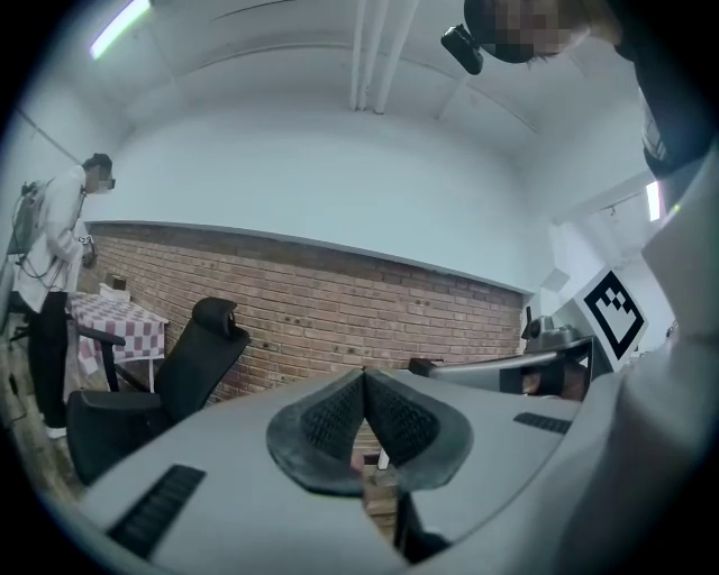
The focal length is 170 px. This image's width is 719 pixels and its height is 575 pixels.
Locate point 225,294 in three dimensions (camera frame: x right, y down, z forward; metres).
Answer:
(-0.853, 0.061, 0.906)

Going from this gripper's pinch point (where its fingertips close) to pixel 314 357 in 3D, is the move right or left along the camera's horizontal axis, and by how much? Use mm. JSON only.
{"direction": "left", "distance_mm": 283}

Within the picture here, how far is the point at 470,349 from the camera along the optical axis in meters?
1.086

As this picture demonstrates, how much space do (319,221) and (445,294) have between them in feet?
3.103

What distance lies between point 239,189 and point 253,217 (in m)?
0.263

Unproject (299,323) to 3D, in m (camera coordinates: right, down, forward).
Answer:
(-0.361, 0.228, 0.953)

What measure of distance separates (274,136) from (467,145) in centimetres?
174.7

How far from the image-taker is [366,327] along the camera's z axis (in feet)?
3.303

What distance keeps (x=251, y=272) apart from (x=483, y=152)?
2.366m

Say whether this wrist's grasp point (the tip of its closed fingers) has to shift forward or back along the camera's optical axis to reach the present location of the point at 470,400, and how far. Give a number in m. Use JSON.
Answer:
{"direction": "back", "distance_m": 0.058}

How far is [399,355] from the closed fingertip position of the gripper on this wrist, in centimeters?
100.7

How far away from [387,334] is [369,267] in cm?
42.7

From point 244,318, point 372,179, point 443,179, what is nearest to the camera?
point 244,318

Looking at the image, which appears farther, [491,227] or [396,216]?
[491,227]

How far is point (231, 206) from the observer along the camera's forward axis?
851mm

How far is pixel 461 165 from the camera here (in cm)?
115.8

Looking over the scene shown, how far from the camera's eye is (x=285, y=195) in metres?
0.908

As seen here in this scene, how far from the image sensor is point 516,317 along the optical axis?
1.197 meters

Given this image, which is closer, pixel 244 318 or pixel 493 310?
pixel 244 318

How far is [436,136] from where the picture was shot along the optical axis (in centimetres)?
117.7

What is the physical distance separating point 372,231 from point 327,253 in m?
0.306

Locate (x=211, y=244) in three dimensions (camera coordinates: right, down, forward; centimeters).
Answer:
(-102.0, -28.1, 92.9)

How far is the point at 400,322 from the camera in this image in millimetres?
1040

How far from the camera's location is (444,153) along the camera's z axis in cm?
115.0

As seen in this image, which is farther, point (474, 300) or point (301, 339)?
point (474, 300)

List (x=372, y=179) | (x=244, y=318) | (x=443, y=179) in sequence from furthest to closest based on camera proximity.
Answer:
(x=443, y=179), (x=372, y=179), (x=244, y=318)

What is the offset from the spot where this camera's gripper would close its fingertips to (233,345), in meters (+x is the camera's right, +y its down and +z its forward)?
(-0.577, 0.215, 0.521)
